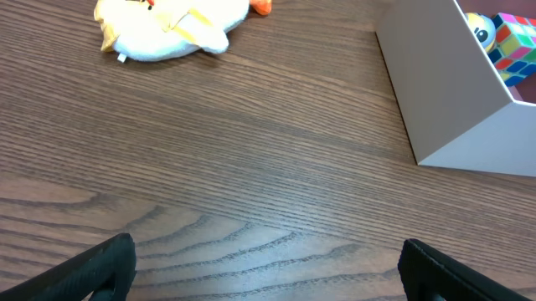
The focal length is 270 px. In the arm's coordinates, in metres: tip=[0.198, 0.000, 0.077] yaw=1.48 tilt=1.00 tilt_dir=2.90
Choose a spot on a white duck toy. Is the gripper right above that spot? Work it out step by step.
White duck toy: pixel (155, 29)
Where the gripper would land: (235, 273)
Gap right in the image ≈ -0.080 m
Gap up in the image ≈ 0.170 m
Image right, in the arm's axes = (cos(yaw), sin(yaw)) = (cos(1.48), sin(1.48)) = (0.091, 0.996)
Image up, in the arm's axes = (-sin(yaw), cos(yaw)) = (-0.996, 0.091)
Move = gap right × image right + gap up × image up = -0.080 × (0.091, 0.996) + 0.170 × (-0.996, 0.091) = (-0.177, -0.064) m
Target = tip + move = (0.198, 0.000) + (-0.177, -0.064) = (0.021, -0.064) m
Length of the move = √((-0.177)² + (-0.064)²) = 0.188 m
Lined up (within 0.02 m)? 0.188 ≥ 0.02, so no
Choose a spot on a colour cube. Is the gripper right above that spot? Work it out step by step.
Colour cube: pixel (512, 54)
Where the gripper would land: (235, 273)
Gap right in the image ≈ 0.288 m
Gap up in the image ≈ 0.228 m
Image right, in the arm's axes = (cos(yaw), sin(yaw)) = (cos(1.48), sin(1.48)) = (0.091, 0.996)
Image up, in the arm's axes = (-sin(yaw), cos(yaw)) = (-0.996, 0.091)
Move = gap right × image right + gap up × image up = 0.288 × (0.091, 0.996) + 0.228 × (-0.996, 0.091) = (-0.201, 0.308) m
Target = tip + move = (0.198, 0.000) + (-0.201, 0.308) = (-0.003, 0.308) m
Length of the move = √((-0.201)² + 0.308²) = 0.368 m
Lined up (within 0.02 m)? 0.368 ≥ 0.02, so no
